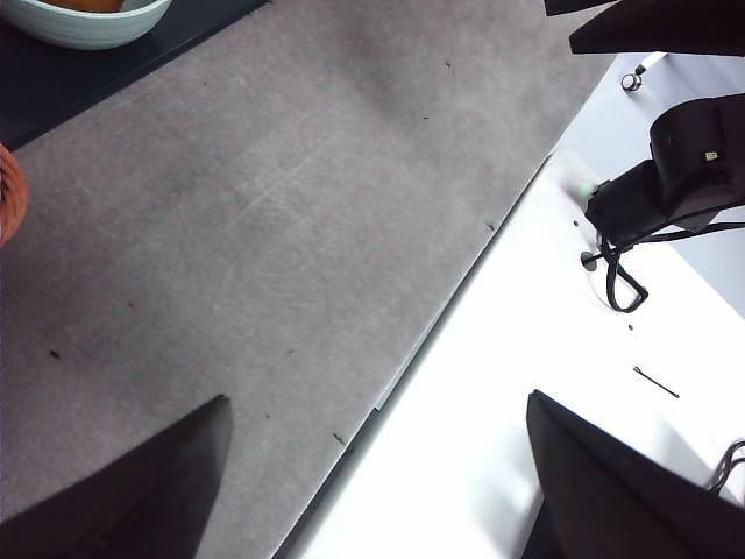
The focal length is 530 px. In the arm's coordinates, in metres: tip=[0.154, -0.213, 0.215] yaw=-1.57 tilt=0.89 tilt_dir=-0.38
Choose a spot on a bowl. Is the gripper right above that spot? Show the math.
Bowl: pixel (58, 26)
Where the gripper would land: (233, 483)
Offset right in the picture: about -0.125 m
Offset up in the picture: about 0.213 m
Picture right, in the arm's axes = (cos(yaw), sin(yaw)) = (cos(-1.57), sin(-1.57)) = (0.001, -1.000)
Picture up, in the arm's axes = (-sin(yaw), cos(yaw)) = (1.000, 0.001)
Move = offset right * picture right + offset up * picture up = -0.125 * (0.001, -1.000) + 0.213 * (1.000, 0.001) = (0.213, 0.125) m
New position = tip + move = (0.154, -0.213) + (0.213, 0.125) = (0.367, -0.088) m
Distance to move = sqrt(0.213^2 + 0.125^2) = 0.247 m
Lined up (within 0.02 m)? 0.247 >= 0.02, so no
